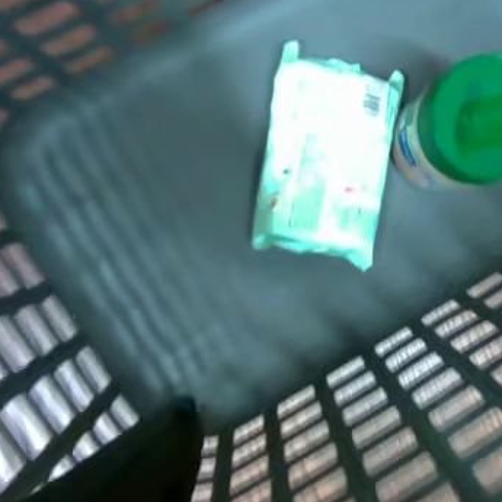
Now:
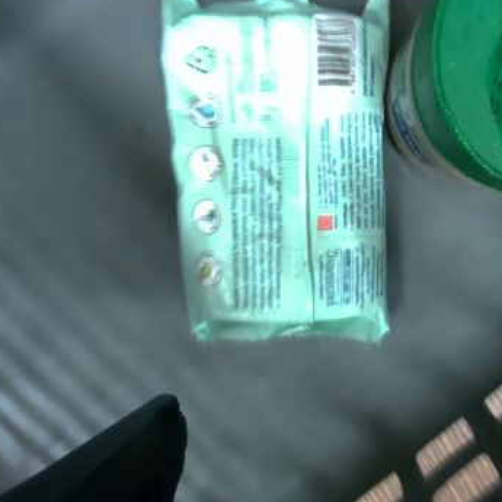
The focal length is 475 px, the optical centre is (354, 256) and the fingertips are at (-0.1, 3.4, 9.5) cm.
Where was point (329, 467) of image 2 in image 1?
[312, 353]
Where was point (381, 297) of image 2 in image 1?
[372, 243]
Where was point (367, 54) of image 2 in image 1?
[389, 103]
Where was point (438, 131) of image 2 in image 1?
[428, 142]
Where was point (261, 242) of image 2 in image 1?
[311, 192]
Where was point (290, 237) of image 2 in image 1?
[328, 194]
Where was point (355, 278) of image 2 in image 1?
[361, 225]
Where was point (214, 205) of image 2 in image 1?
[288, 166]
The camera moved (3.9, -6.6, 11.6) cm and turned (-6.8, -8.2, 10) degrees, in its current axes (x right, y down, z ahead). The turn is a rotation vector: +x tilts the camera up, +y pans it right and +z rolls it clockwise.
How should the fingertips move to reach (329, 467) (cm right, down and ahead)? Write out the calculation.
Same point in image 1: (312, 353)
Lens distortion: small
Without the rotation = (312, 353) rotated by (6.8, 8.2, -10) degrees = (392, 295)
Disparity in y = 295 - 467 = -172 px
Pixels from centre = 295 - 256 = 39 px
Depth = (focal length * move down - pixels from centre * move ahead) / disparity = (475 * (-6.6) - 39 * 11.6) / (-172) = (-3135 - 452.4) / (-172) = -3587.4 / (-172) = 20.9 cm
Right of the camera = (x - centre x) * depth / focal length = (329 - 354) * 20.9 / 475 = -1.1 cm
Down from the camera = (y - centre y) * depth / focal length = (467 - 256) * 20.9 / 475 = 9.3 cm
From the fingertips = (right, down, depth) - fingertips = (-1.1, 9.3, 20.9) - (-0.1, 3.4, 9.5) = (-1.0, 5.9, 11.4) cm
Between the fingers? no
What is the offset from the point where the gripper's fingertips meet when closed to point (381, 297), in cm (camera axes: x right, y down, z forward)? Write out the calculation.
Same point in image 1: (372, 243)
Lens distortion: small
Without the rotation = (372, 243) rotated by (6.8, 8.2, -10) degrees = (434, 177)
Disparity in y = 177 - 297 = -120 px
Pixels from centre = 177 - 256 = -79 px
Depth = (focal length * move down - pixels from centre * move ahead) / disparity = (475 * (-6.6) - (-79) * 11.6) / (-120) = (-3135 - (-916.4)) / (-120) = -2218.6 / (-120) = 18.5 cm
Right of the camera = (x - centre x) * depth / focal length = (381 - 354) * 18.5 / 475 = 1.1 cm
Down from the camera = (y - centre y) * depth / focal length = (297 - 256) * 18.5 / 475 = 1.6 cm
From the fingertips = (right, down, depth) - fingertips = (1.1, 1.6, 18.5) - (-0.1, 3.4, 9.5) = (1.2, -1.8, 9.0) cm
Between the fingers? no
